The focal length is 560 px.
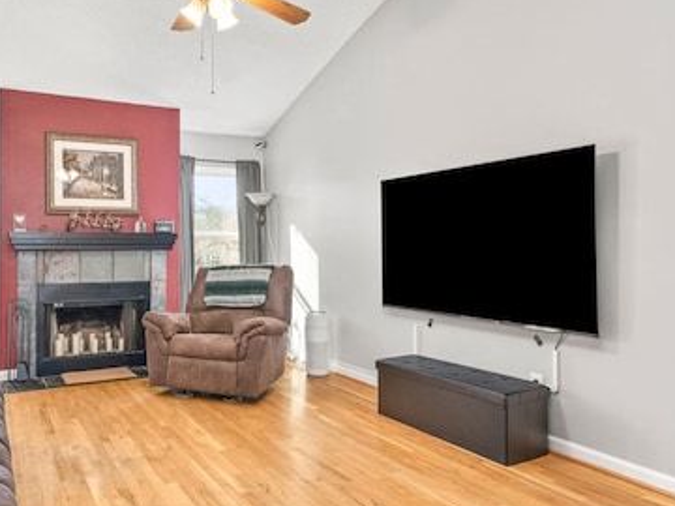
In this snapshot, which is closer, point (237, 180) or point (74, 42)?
point (74, 42)

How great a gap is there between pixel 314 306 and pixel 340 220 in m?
0.94

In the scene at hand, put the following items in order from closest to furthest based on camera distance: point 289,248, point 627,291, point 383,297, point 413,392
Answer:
1. point 627,291
2. point 413,392
3. point 383,297
4. point 289,248

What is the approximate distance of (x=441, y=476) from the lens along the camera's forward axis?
310 centimetres

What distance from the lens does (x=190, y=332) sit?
4681mm

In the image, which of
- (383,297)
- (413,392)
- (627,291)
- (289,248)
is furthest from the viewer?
(289,248)

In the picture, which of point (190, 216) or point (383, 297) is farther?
point (190, 216)

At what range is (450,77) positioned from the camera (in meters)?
4.10

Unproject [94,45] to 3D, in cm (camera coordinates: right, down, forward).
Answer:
(-204, -173, 441)

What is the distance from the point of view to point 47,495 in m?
2.64

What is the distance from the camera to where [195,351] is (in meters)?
4.32

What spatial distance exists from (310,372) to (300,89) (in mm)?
2847

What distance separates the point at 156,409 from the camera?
13.4 ft

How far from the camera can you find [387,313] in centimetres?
476

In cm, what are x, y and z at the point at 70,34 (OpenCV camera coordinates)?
(-215, -176, 421)

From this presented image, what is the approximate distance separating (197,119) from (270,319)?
2720 millimetres

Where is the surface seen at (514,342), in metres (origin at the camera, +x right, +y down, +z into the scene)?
(1.09, 0.56, 3.73)

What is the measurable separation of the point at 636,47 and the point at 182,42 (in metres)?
3.34

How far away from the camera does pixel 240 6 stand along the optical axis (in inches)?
173

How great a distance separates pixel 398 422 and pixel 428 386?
1.33ft

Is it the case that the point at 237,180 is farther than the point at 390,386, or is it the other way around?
the point at 237,180

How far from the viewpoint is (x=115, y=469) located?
2.99 meters

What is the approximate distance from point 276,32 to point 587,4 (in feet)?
8.06
